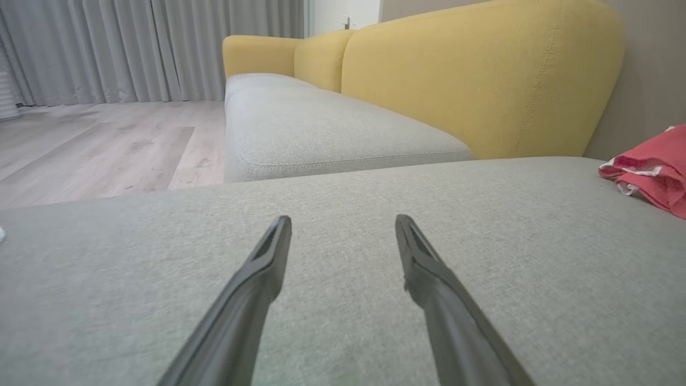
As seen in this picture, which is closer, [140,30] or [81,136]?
[81,136]

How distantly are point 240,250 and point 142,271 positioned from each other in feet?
0.182

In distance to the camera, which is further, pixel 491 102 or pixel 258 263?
pixel 491 102

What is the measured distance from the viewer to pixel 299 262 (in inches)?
6.41

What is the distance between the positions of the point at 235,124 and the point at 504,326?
28.72 inches

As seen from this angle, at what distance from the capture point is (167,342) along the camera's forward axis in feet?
0.372

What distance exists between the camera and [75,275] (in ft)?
0.477

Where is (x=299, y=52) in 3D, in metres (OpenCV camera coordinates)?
(-0.372, -1.302, 2.210)

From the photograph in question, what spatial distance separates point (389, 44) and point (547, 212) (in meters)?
0.987

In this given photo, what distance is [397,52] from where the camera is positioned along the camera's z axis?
953mm

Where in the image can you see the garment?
(651, 169)

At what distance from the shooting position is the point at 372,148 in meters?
0.525

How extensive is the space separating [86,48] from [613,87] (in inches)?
155.84

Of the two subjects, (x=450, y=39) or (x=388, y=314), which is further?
(x=450, y=39)

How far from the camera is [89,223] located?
0.199 meters

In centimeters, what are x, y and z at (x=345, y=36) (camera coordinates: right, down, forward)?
(1.4, -92.5, 142.3)

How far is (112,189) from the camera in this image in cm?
104.5

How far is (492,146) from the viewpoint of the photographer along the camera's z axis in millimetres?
634
